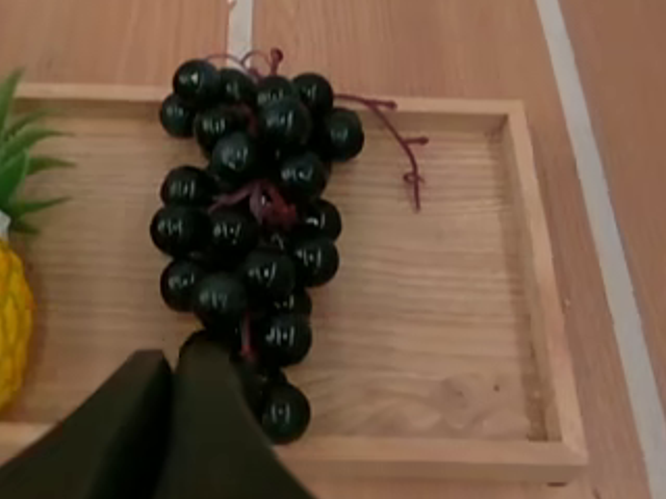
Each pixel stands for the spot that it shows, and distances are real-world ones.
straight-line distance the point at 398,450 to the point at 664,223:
6.5 inches
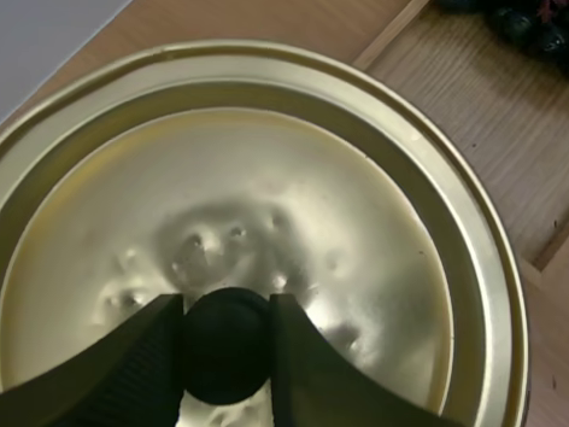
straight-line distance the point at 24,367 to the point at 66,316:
0.7 inches
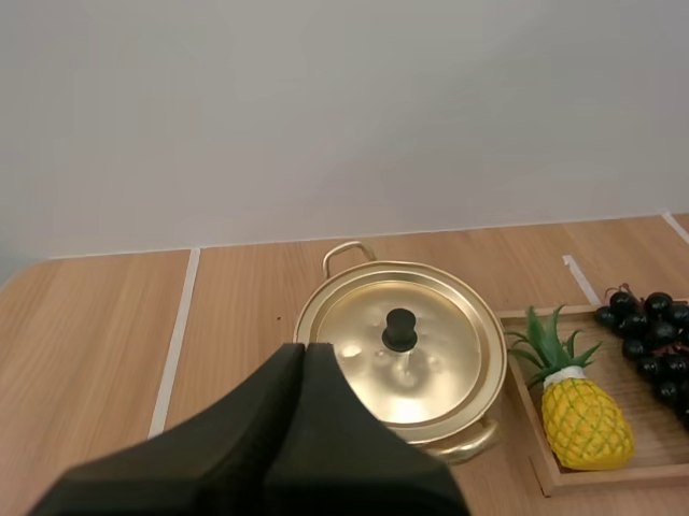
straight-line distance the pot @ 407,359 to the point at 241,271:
10.0 inches
